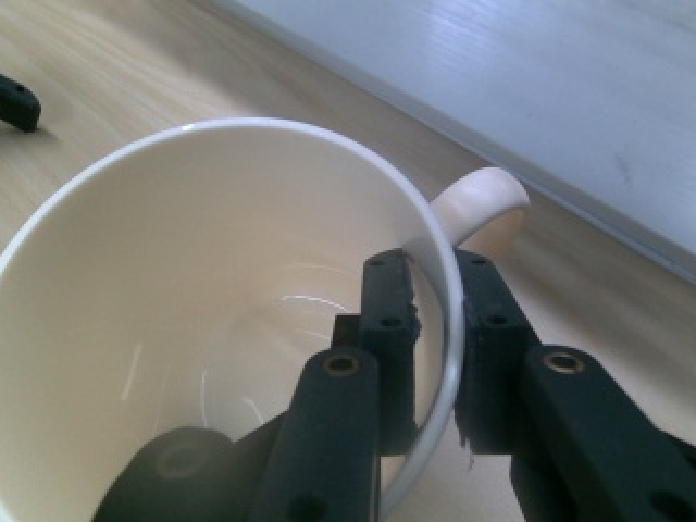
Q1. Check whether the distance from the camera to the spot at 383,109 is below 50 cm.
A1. Yes

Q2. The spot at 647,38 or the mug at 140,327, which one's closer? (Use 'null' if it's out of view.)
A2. The mug at 140,327 is the nearer one.

